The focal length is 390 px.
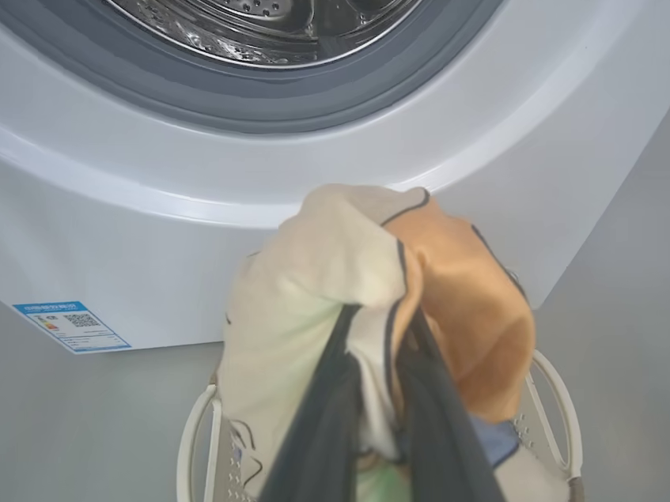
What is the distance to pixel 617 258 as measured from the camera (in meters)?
0.490

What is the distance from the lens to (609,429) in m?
0.370

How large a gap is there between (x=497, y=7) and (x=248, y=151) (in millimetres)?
186

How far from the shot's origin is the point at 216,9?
0.483 m

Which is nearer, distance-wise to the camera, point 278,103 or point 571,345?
point 278,103

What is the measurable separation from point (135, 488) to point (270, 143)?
0.374 meters

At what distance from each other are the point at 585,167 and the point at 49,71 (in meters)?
0.366

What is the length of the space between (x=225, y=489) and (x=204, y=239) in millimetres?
189

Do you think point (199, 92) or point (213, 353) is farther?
point (213, 353)

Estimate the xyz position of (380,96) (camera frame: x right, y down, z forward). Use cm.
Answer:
(3.0, -10.2, 24.8)

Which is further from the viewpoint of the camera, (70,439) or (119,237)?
(70,439)

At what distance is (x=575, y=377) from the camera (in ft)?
1.333

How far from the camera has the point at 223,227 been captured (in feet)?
1.039

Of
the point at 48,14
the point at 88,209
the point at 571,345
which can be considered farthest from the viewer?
the point at 571,345

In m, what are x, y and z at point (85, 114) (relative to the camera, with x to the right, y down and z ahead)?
(-0.154, -0.085, 0.255)

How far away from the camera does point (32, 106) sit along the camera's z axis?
0.812ft

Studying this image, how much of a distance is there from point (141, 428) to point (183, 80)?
374mm

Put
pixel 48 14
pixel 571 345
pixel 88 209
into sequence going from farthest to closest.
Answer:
pixel 571 345 > pixel 88 209 > pixel 48 14

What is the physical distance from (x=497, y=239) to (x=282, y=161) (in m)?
0.204

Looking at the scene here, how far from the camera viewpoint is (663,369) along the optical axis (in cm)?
39.4

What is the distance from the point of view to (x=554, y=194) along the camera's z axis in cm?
29.9

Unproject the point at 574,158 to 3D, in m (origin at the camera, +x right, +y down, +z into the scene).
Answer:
(0.184, -0.071, 0.269)

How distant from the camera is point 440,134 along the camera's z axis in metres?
0.270
